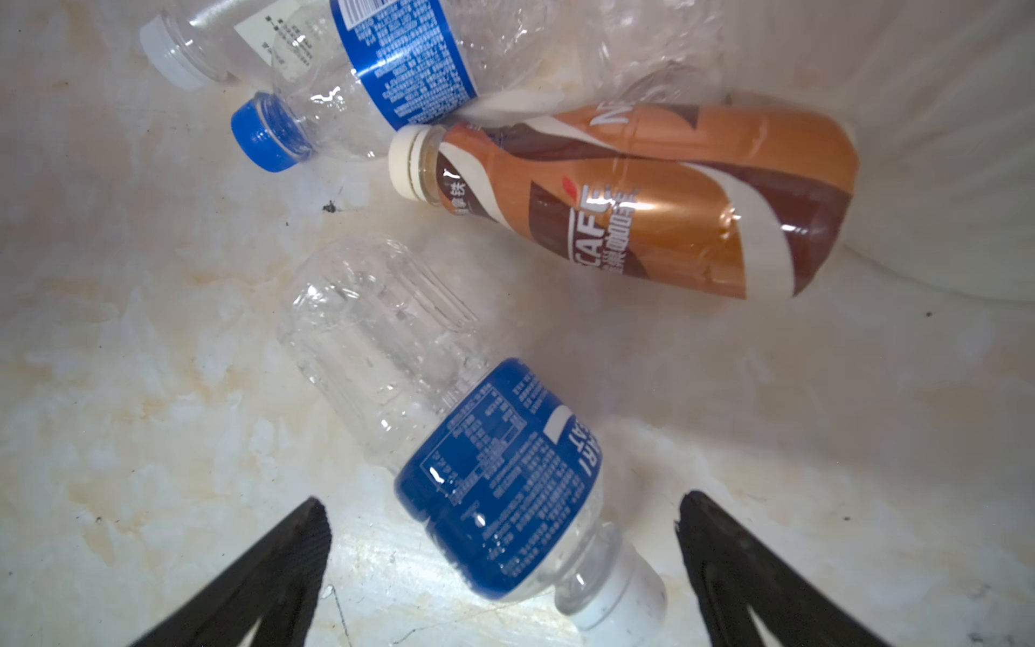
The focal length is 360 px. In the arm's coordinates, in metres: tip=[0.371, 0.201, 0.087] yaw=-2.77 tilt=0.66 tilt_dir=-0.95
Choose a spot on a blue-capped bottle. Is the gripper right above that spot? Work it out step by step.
Blue-capped bottle: pixel (359, 94)
Going straight down, the gripper lands at: (500, 510)
Error right in the image ≈ -0.063 m
Error up in the image ≈ 0.143 m
Image right, in the arm's axes = (cos(yaw), sin(yaw)) = (cos(-2.77), sin(-2.77)) = (-0.932, -0.363)
Image up, in the arm's axes = (-sin(yaw), cos(yaw)) = (0.363, -0.932)
Move = error right * image right + error up * image up = -0.063 * (-0.932, -0.363) + 0.143 * (0.363, -0.932) = (0.111, -0.110) m
Goal = tip + move = (0.371, 0.201) + (0.111, -0.110) = (0.482, 0.091) m
Length of the move = sqrt(0.111^2 + (-0.110)^2) = 0.156 m
Lined up (within 0.02 m)? 0.156 >= 0.02, so no
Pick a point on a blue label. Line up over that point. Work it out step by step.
Blue label: pixel (492, 476)
Going straight down, the gripper lands at: (500, 510)
Error right in the image ≈ -0.002 m
Error up in the image ≈ 0.007 m
Image right, in the arm's axes = (cos(yaw), sin(yaw)) = (cos(-2.77), sin(-2.77)) = (-0.932, -0.363)
Image up, in the arm's axes = (-sin(yaw), cos(yaw)) = (0.363, -0.932)
Move = error right * image right + error up * image up = -0.002 * (-0.932, -0.363) + 0.007 * (0.363, -0.932) = (0.004, -0.006) m
Goal = tip + move = (0.371, 0.201) + (0.004, -0.006) = (0.375, 0.195) m
Length of the move = sqrt(0.004^2 + (-0.006)^2) = 0.007 m
Lined up already (within 0.02 m)? 0.007 < 0.02, so yes
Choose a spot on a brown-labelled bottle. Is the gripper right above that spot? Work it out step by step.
Brown-labelled bottle: pixel (643, 195)
Going straight down, the gripper lands at: (500, 510)
Error right in the image ≈ 0.044 m
Error up in the image ≈ 0.084 m
Image right, in the arm's axes = (cos(yaw), sin(yaw)) = (cos(-2.77), sin(-2.77)) = (-0.932, -0.363)
Image up, in the arm's axes = (-sin(yaw), cos(yaw)) = (0.363, -0.932)
Move = error right * image right + error up * image up = 0.044 * (-0.932, -0.363) + 0.084 * (0.363, -0.932) = (-0.011, -0.094) m
Goal = tip + move = (0.371, 0.201) + (-0.011, -0.094) = (0.360, 0.107) m
Length of the move = sqrt((-0.011)^2 + (-0.094)^2) = 0.095 m
Lined up (within 0.02 m)? 0.095 >= 0.02, so no
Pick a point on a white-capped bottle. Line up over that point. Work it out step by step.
White-capped bottle: pixel (225, 34)
Going straight down, the gripper lands at: (500, 510)
Error right in the image ≈ -0.130 m
Error up in the image ≈ 0.177 m
Image right, in the arm's axes = (cos(yaw), sin(yaw)) = (cos(-2.77), sin(-2.77)) = (-0.932, -0.363)
Image up, in the arm's axes = (-sin(yaw), cos(yaw)) = (0.363, -0.932)
Move = error right * image right + error up * image up = -0.130 * (-0.932, -0.363) + 0.177 * (0.363, -0.932) = (0.185, -0.118) m
Goal = tip + move = (0.371, 0.201) + (0.185, -0.118) = (0.556, 0.083) m
Length of the move = sqrt(0.185^2 + (-0.118)^2) = 0.219 m
Lined up already (within 0.02 m)? 0.219 >= 0.02, so no
